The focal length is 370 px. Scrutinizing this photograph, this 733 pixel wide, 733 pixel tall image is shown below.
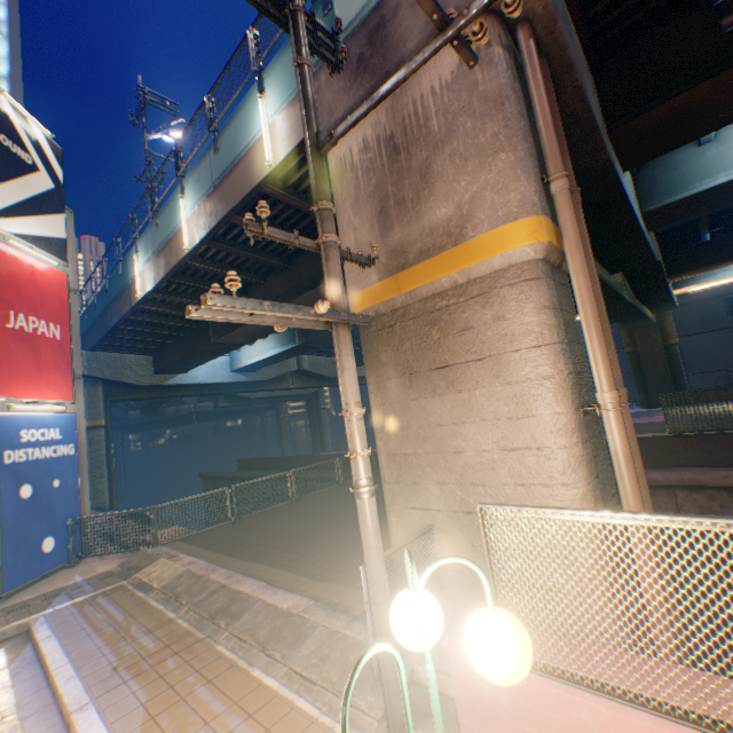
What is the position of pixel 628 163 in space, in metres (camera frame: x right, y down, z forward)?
(6.00, -4.66, 8.40)

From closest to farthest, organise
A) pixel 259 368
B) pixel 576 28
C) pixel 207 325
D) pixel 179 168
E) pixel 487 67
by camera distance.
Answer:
pixel 487 67 → pixel 576 28 → pixel 179 168 → pixel 207 325 → pixel 259 368

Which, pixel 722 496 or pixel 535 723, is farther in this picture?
pixel 722 496

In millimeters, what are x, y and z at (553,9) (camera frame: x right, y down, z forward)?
(2373, -4521, 4645)

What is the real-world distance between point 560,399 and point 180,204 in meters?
13.6

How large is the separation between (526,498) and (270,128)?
9.78 metres

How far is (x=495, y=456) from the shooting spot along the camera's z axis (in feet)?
15.1

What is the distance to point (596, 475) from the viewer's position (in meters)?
4.25

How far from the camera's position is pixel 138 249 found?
15766 mm

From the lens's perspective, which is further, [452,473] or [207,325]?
[207,325]

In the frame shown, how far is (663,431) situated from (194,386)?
95.0ft

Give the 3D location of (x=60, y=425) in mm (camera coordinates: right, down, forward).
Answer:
(-9248, 1780, 11062)

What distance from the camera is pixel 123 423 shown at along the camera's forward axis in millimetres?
60750

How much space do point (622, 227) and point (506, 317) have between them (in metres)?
8.14

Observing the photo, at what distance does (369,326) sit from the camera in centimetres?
600

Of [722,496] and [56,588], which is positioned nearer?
[56,588]

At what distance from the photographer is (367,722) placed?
12.2ft

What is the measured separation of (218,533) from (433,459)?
29.4ft

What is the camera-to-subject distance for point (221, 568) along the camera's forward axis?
316 inches

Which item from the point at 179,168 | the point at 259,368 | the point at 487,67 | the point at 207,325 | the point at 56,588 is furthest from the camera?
the point at 259,368

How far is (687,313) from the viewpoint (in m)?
34.8

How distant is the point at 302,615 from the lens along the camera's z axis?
5582mm

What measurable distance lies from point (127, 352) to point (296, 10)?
79.9ft
